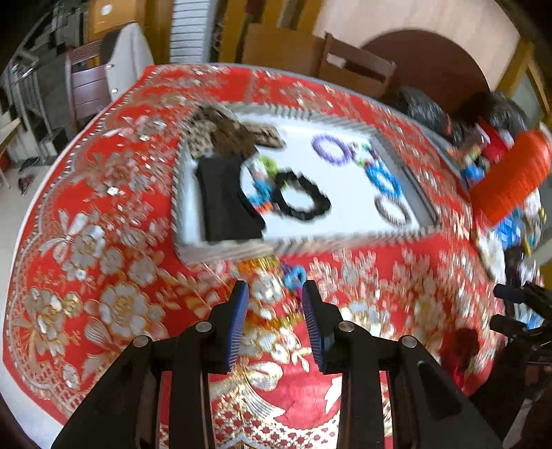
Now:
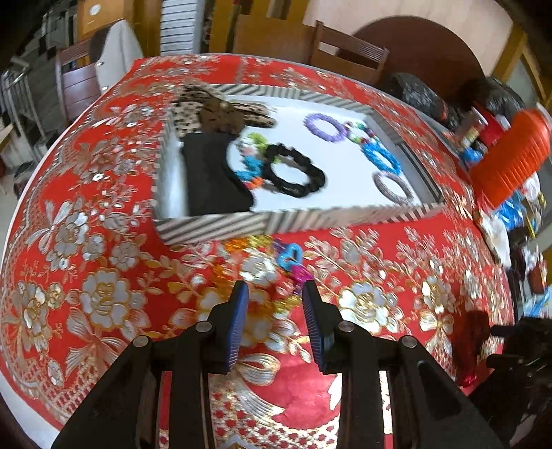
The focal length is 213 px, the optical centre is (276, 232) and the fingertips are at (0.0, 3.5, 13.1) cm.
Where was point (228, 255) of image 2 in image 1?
[240, 275]
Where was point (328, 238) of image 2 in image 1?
[330, 260]
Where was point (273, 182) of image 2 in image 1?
[281, 207]
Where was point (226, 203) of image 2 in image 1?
[239, 228]
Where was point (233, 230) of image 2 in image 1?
[245, 252]
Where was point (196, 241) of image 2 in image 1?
[210, 261]
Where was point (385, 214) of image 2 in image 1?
[383, 239]
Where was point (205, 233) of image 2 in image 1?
[220, 254]
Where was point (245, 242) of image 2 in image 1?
[255, 262]
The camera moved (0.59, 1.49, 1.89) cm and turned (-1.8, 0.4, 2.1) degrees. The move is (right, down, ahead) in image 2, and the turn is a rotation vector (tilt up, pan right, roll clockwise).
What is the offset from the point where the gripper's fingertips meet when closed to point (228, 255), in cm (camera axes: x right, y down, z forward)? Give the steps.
In image 1: (240, 275)
Lens distortion: too large to triangulate
Depth by eye ≈ 16.1 cm
Right of the camera = (x - centre x) × depth / focal length = (228 - 276) × 16.1 / 213 = -3.6 cm
Down from the camera = (y - centre y) × depth / focal length = (255 - 232) × 16.1 / 213 = 1.7 cm
From the fingertips = (right, down, depth) - fingertips = (-3.6, 1.7, 16.1) - (0.0, 3.5, 13.1) = (-3.6, -1.8, 3.0) cm
Would the fingertips close on that exact spot? no
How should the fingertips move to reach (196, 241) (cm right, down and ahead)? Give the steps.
In image 1: (210, 261)
Lens distortion: small
Corrected for the turn = (210, 261) rotated by (1.8, -0.4, -2.1) degrees = (210, 257)
Parallax in y = 257 - 241 = 16 px
Pixels from centre = 257 - 232 = 25 px
Depth = (focal length × move down - pixels from centre × move ahead) / parallax = (213 × 1.49 - 25 × 1.89) / 16 = (317.37 - 47.25) / 16 = 270.12 / 16 = 16.9 cm
Right of the camera ≈ -6.7 cm
Down from the camera ≈ 0.8 cm
From the fingertips = (right, down, depth) - fingertips = (-6.7, 0.8, 16.9) - (0.0, 3.5, 13.1) = (-6.7, -2.7, 3.8) cm
Would the fingertips close on that exact spot? no
